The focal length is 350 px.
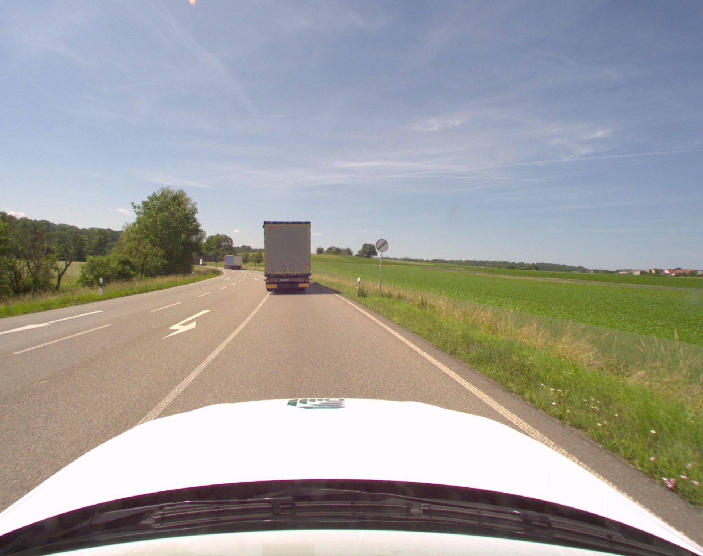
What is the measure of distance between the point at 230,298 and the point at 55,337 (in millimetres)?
9650

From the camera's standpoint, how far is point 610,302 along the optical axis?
3887cm

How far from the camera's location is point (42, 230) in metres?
20.8

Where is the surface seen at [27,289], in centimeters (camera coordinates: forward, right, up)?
(2020, -2060, -75)

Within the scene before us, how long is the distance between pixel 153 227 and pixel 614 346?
177ft

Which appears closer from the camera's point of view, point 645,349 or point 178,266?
point 645,349

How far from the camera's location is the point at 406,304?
13.4m

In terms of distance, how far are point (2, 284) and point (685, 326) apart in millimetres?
38705

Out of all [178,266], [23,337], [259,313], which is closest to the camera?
[23,337]

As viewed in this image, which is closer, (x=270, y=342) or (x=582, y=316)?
(x=270, y=342)

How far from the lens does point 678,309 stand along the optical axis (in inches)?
1304

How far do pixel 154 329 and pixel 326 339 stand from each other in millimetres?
4372

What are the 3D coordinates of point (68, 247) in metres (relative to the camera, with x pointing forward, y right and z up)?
(23.78, -21.03, 2.21)

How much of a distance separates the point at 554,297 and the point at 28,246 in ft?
158

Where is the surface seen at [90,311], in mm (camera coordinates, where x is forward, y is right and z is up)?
(11678, -9392, -1177)

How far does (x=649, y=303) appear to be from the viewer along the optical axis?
127 ft

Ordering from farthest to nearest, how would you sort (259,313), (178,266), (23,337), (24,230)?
(178,266), (24,230), (259,313), (23,337)

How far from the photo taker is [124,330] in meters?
8.06

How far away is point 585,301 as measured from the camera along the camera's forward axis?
127 ft

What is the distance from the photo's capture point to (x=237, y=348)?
6.51m

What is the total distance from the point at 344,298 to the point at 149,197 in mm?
44293

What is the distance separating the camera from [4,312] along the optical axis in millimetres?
10449

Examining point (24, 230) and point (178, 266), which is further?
point (178, 266)
